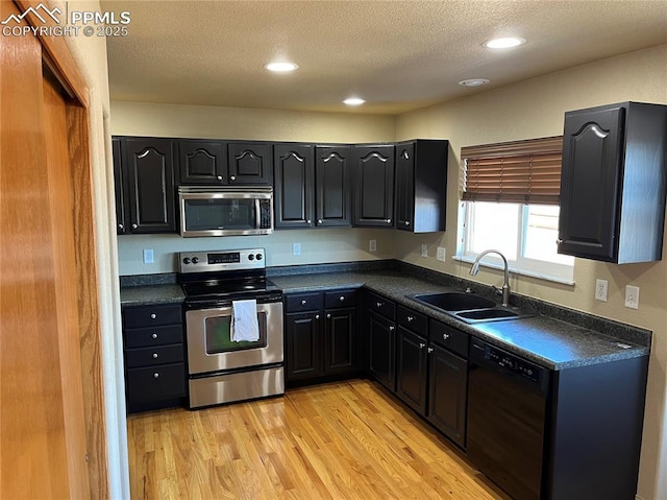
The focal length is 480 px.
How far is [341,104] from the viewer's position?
4.15 metres

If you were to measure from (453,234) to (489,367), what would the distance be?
1496 millimetres

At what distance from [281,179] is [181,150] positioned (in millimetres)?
850

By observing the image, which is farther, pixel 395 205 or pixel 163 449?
pixel 395 205

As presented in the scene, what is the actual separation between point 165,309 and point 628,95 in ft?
10.7

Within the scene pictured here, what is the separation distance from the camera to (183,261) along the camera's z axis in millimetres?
4098

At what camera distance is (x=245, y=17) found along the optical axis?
2012 millimetres

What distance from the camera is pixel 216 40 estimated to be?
90.7 inches

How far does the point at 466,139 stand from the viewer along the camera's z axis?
148 inches

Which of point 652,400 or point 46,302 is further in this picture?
point 652,400

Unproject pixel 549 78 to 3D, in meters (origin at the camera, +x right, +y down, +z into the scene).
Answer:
(1.33, -1.05, 2.95)

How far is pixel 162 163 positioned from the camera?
3.77m

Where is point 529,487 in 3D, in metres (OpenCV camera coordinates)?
(1.00, 1.22, 2.46)

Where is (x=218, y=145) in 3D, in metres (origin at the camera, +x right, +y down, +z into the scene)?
(-0.94, -0.85, 3.92)

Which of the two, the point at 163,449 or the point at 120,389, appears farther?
the point at 163,449

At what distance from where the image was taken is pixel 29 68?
2.64 feet

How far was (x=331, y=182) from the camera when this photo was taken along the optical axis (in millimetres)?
4348

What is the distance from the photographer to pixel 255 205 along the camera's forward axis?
158 inches

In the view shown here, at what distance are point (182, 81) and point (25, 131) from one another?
8.75ft

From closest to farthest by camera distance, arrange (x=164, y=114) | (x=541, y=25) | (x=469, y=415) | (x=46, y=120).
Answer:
(x=46, y=120), (x=541, y=25), (x=469, y=415), (x=164, y=114)

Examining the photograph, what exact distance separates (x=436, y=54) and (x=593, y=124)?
0.86 m

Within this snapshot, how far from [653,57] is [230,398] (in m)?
3.53

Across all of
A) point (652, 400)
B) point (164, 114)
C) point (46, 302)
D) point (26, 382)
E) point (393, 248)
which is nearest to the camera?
point (26, 382)
